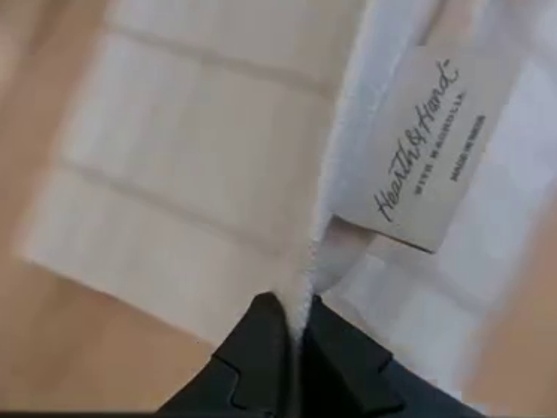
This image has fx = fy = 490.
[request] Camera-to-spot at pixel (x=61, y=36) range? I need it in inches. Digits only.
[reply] 11.3
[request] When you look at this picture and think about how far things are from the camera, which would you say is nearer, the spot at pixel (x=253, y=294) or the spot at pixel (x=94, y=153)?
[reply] spot at pixel (x=253, y=294)
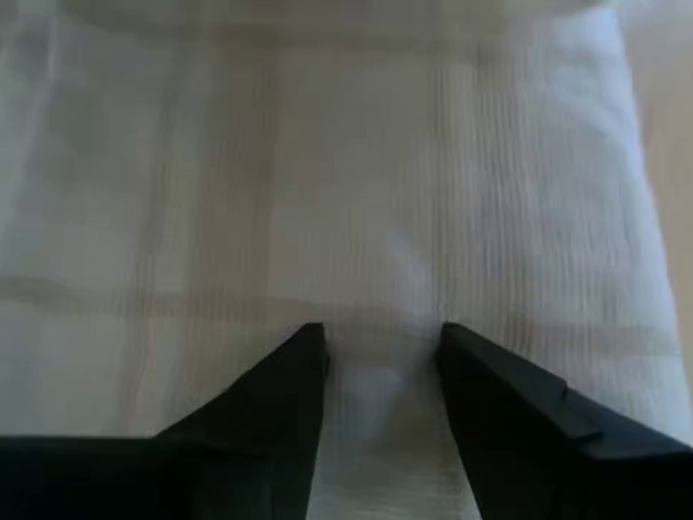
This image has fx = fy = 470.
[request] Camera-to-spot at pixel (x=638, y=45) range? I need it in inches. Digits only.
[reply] 6.2
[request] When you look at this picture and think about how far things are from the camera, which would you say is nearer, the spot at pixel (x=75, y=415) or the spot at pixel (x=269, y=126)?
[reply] spot at pixel (x=75, y=415)
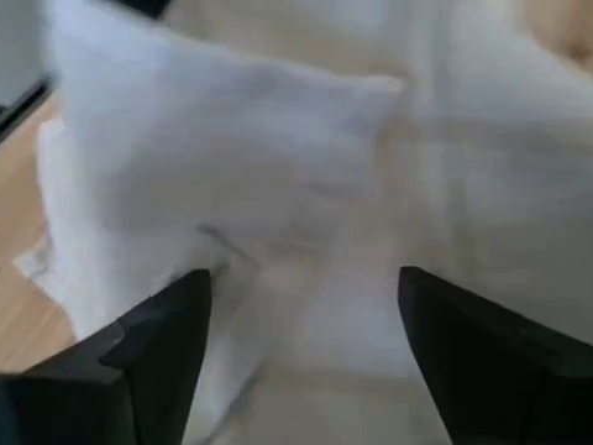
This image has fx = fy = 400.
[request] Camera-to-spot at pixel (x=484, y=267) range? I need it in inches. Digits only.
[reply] 5.8
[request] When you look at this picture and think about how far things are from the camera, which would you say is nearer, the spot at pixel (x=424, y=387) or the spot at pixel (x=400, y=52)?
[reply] spot at pixel (x=424, y=387)
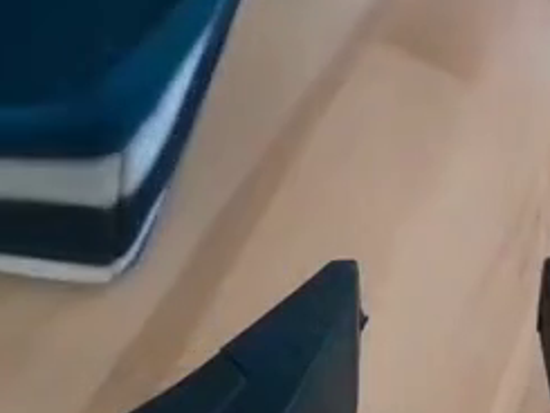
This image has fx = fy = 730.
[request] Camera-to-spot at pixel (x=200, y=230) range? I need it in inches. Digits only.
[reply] 9.0
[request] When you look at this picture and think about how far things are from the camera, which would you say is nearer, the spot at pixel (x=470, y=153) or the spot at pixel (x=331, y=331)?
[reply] spot at pixel (x=331, y=331)
